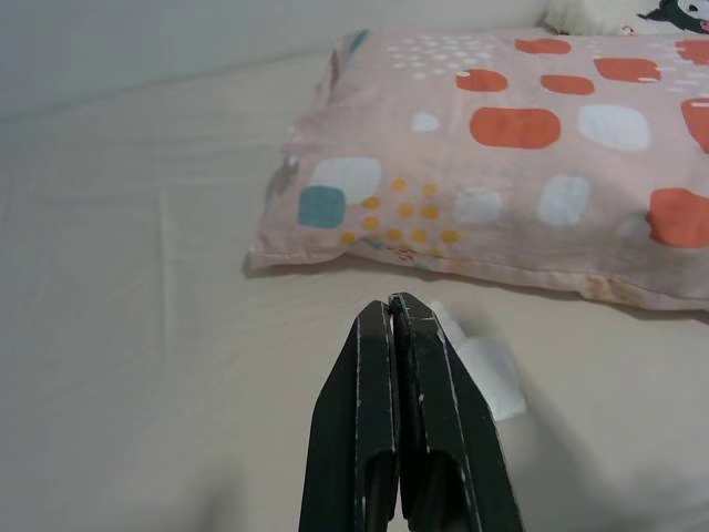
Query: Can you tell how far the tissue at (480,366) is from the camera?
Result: 0.398 m
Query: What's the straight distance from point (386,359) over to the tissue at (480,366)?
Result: 0.342 m
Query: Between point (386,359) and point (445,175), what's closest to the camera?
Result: point (386,359)
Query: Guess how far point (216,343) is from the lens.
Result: 0.458 m
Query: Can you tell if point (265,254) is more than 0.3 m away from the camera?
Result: yes
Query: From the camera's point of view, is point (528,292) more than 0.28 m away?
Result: yes
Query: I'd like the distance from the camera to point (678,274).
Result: 0.380 m
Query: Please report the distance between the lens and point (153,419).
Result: 0.421 m
